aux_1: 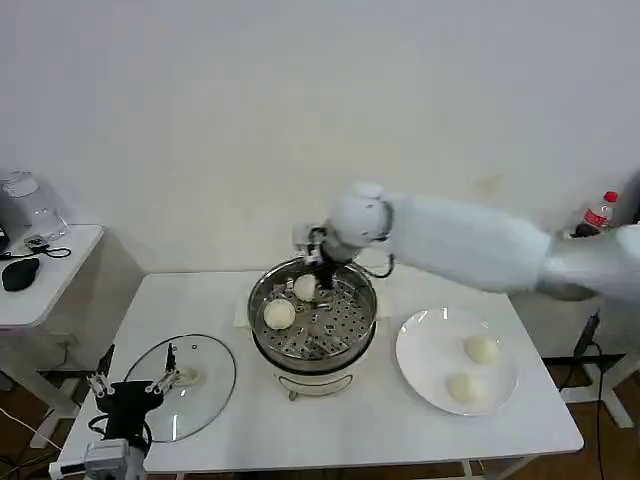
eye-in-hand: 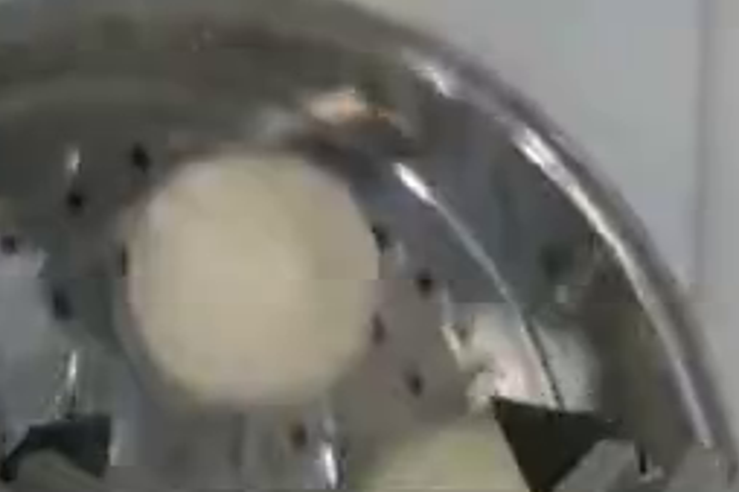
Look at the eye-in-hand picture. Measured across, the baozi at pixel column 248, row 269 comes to 7.1 centimeters.
